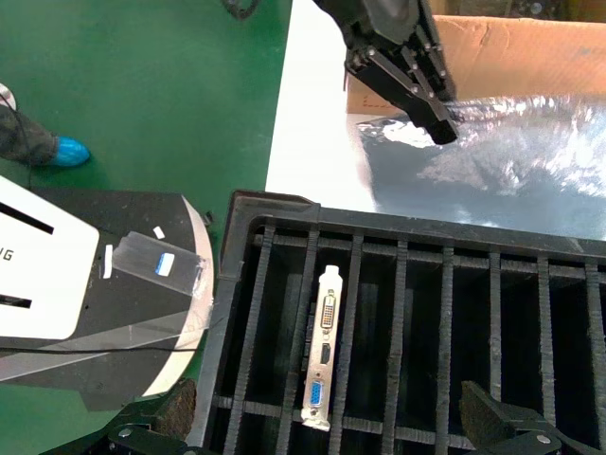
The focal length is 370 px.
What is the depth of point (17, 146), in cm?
115.5
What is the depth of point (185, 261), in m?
0.92
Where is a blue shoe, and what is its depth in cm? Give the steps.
Location: (72, 154)
Edges: (66, 166), (76, 141)
Size in the image = √((76 − 66)² + (166 − 141)²) = 27 px
True size ≈ 9.5 cm
Depth = focal length × true size / size in the image = 370 × 9.5 / 27 = 130.2 cm
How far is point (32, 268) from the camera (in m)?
0.74
